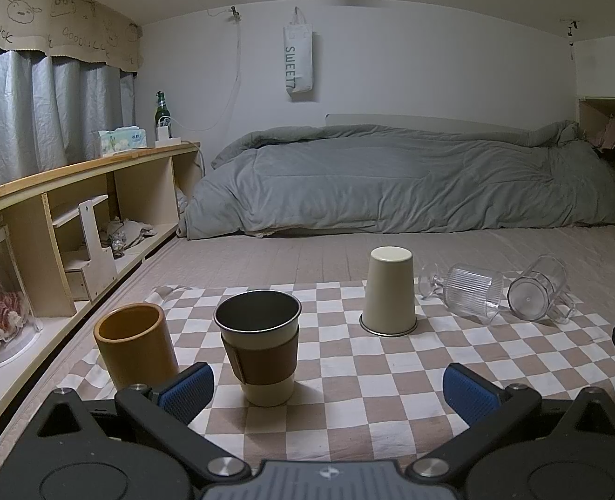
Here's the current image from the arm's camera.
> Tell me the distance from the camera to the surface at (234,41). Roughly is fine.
132 cm
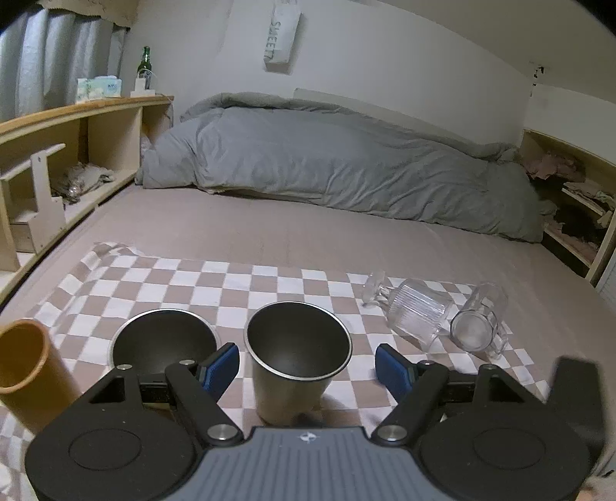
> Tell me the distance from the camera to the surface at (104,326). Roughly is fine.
29 cm
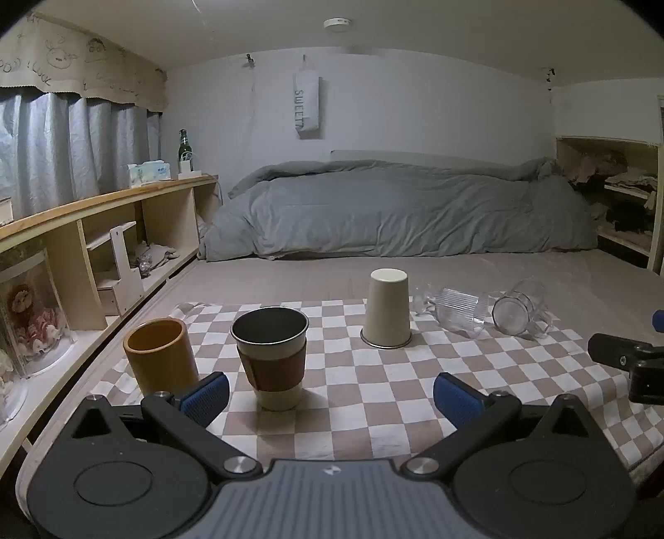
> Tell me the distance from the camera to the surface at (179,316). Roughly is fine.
61 cm
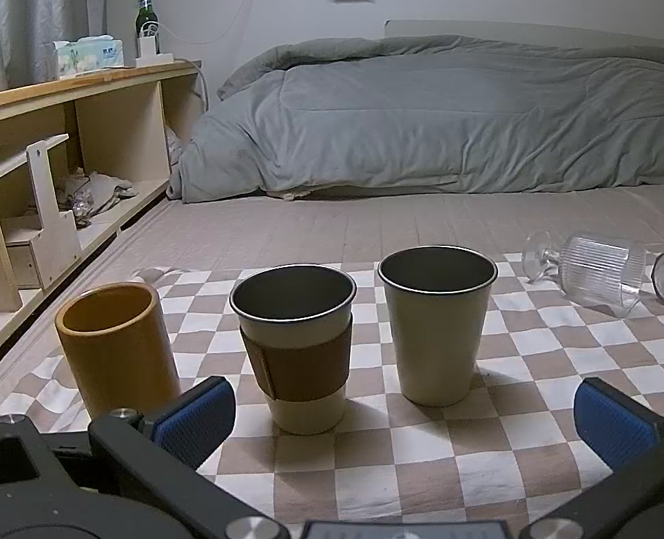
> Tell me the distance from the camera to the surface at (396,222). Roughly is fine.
100 cm
